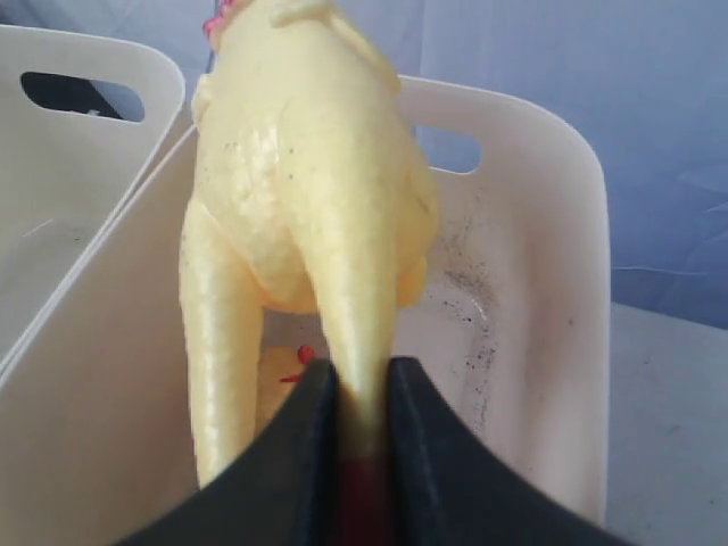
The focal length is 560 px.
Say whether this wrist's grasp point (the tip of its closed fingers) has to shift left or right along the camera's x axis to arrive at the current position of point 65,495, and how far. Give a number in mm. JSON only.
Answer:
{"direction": "left", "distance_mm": 98}

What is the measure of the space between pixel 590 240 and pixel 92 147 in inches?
11.71

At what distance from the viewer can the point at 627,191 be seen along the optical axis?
0.448 metres

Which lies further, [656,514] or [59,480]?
[656,514]

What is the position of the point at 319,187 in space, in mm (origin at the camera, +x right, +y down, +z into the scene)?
(-10, -14, 127)

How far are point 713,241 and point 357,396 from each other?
450 mm

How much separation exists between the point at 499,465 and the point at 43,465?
0.530 feet

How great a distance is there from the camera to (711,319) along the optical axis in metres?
0.520

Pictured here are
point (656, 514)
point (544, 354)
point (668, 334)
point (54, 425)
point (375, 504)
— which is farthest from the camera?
point (668, 334)

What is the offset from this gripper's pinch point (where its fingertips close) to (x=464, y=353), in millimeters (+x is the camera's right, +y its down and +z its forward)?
(63, 31, 221)

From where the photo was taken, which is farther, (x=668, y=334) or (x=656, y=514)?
(x=668, y=334)

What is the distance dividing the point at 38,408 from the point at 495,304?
0.822 ft

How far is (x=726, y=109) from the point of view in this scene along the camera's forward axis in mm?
373

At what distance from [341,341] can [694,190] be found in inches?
16.08

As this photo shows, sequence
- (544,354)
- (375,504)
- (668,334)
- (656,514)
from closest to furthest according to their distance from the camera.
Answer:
(375,504) → (544,354) → (656,514) → (668,334)

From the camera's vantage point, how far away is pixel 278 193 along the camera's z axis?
136 millimetres

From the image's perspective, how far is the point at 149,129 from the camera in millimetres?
330

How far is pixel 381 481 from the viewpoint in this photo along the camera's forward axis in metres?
0.106

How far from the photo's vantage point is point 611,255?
50.5 centimetres

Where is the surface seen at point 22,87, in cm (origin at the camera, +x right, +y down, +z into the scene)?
(-20.0, -9.6, 33.4)

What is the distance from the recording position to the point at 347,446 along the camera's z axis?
0.107 m

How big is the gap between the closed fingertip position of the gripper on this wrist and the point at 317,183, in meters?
0.049

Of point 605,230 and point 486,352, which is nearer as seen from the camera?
point 605,230

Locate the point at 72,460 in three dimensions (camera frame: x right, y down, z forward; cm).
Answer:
(-9.8, 7.1, 19.1)

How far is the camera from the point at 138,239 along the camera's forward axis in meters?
0.220

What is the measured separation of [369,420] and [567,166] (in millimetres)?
182

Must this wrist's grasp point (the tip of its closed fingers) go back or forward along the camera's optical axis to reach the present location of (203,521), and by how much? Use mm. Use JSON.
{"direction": "back", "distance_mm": 57}
